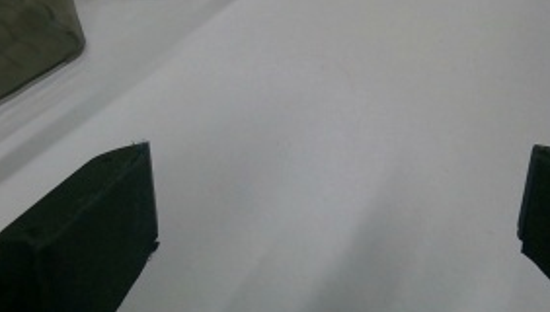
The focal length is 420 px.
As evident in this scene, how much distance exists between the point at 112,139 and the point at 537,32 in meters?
0.24

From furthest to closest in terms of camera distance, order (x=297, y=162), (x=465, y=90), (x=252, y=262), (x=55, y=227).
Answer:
(x=465, y=90), (x=297, y=162), (x=252, y=262), (x=55, y=227)

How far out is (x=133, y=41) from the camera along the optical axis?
0.658 feet

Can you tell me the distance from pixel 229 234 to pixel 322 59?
10.1cm

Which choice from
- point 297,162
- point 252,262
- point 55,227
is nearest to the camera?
point 55,227

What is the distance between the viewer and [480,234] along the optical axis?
0.16 meters

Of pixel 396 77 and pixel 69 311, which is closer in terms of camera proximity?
pixel 69 311

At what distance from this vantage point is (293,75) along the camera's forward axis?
19.8cm

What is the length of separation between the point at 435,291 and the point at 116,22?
184 millimetres

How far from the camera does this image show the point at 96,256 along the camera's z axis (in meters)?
0.07

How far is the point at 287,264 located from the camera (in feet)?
0.48

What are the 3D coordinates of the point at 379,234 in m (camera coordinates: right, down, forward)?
(0.039, 0.029, 0.156)

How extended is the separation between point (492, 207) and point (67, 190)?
155mm

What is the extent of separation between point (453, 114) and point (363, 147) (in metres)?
0.05

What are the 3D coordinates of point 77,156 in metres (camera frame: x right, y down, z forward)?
(-0.074, 0.000, 0.164)

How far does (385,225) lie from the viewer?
15.9 cm

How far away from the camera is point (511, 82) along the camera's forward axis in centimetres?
21.1

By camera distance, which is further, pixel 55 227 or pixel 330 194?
pixel 330 194

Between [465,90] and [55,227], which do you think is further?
[465,90]

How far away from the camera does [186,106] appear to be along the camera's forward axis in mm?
182

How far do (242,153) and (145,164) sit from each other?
0.08 metres

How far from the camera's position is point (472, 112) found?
19.6cm

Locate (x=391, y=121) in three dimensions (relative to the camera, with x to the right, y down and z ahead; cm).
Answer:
(5.2, -1.5, 18.7)
